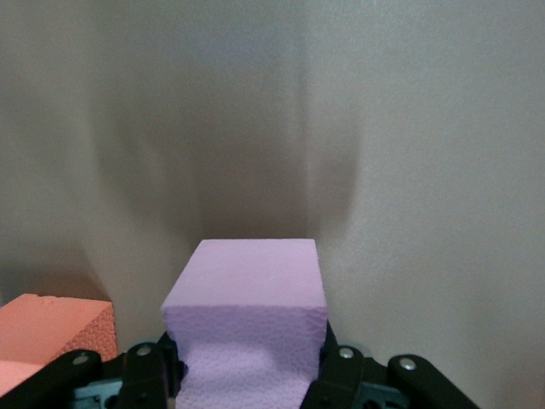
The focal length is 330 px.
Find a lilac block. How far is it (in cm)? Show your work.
Location: (244, 310)
Opposite edges: (166, 324), (325, 324)
Span in pixels = 325 - 166 = 159 px
Actual span: about 5.6 cm
Distance = focal length * actual span / span in pixels = 330 * 5.6 / 159 = 11.6 cm
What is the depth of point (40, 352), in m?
0.169
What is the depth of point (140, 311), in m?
0.215
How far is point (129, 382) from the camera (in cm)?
9.0
